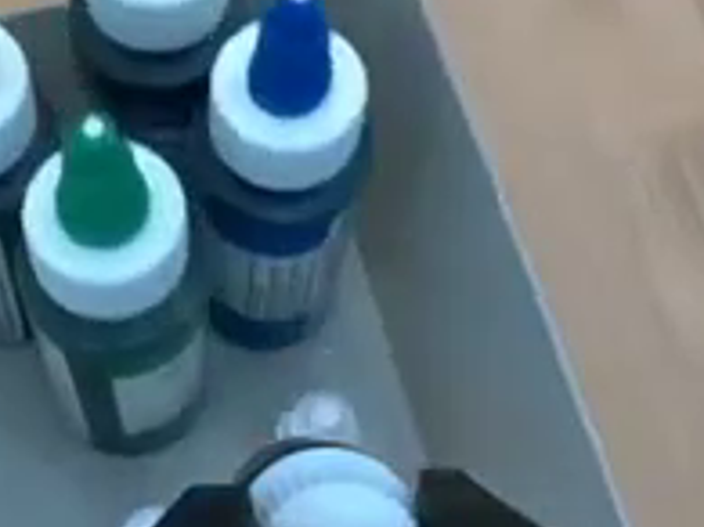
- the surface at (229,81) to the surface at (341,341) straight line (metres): 0.104
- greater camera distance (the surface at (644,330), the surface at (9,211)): surface at (644,330)
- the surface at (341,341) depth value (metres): 0.287
